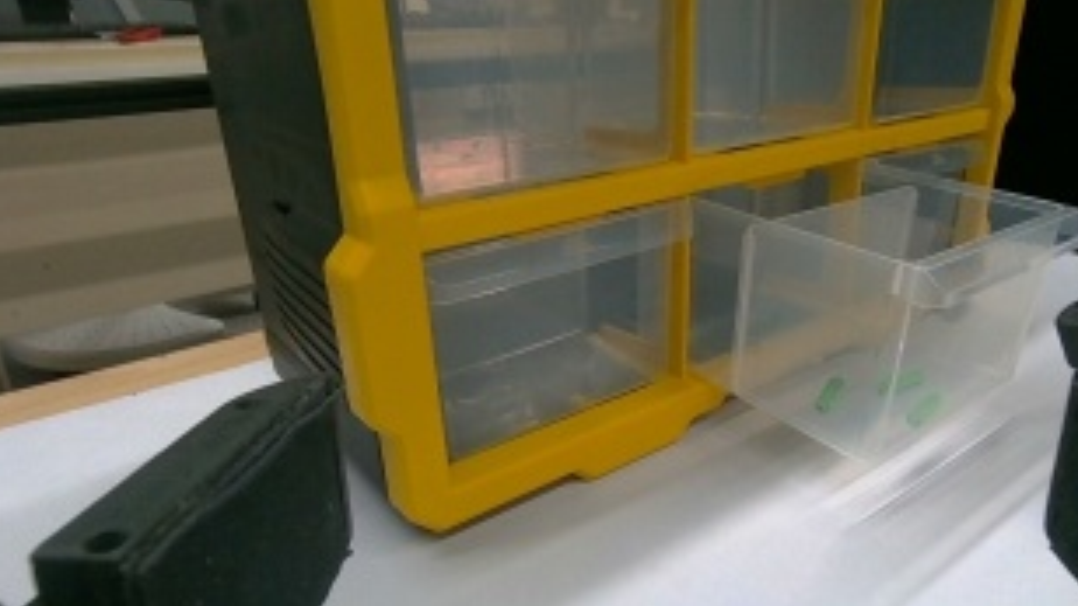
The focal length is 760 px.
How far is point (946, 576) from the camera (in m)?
0.258
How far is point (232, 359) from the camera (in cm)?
42.6
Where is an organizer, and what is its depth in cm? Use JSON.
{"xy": [603, 106], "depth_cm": 27.2}
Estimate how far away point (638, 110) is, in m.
0.283
